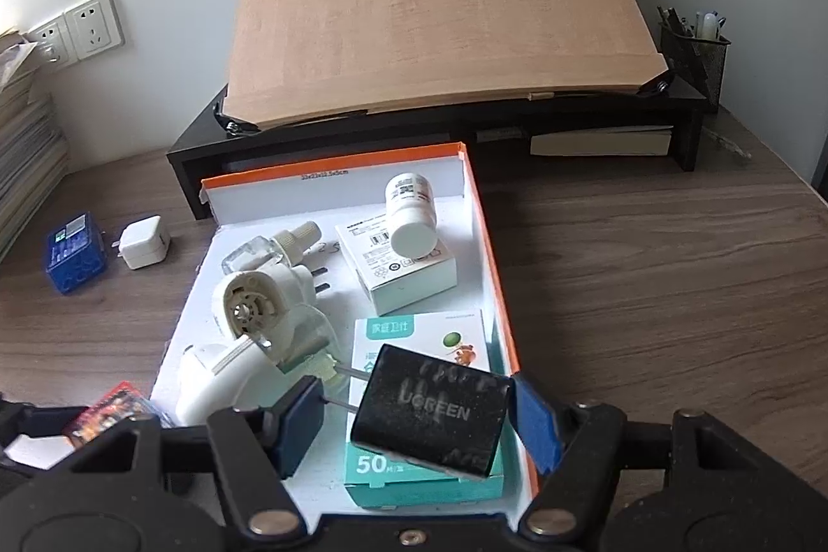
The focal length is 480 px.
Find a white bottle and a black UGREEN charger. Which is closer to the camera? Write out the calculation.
White bottle: at (410, 213), depth ≈ 28.4 cm
Black UGREEN charger: at (433, 414), depth ≈ 12.6 cm
Compare the depths: 12.6 < 28.4
Answer: black UGREEN charger
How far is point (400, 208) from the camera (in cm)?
28.9
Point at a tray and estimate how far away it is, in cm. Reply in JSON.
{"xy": [466, 283], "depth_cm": 31.0}
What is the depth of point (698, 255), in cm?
30.8
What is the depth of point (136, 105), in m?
0.557
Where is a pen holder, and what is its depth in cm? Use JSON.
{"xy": [697, 54], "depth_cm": 43.7}
